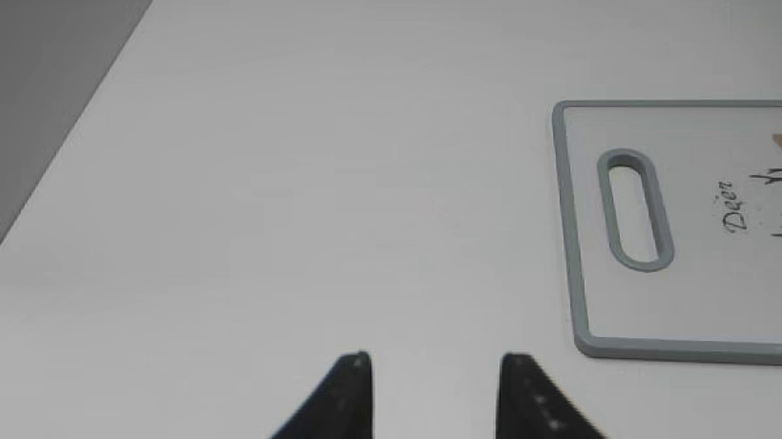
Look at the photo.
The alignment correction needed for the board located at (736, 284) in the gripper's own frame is 0.19 m right and 0.10 m down.
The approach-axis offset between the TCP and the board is 0.26 m.
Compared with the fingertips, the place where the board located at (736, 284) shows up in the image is higher.
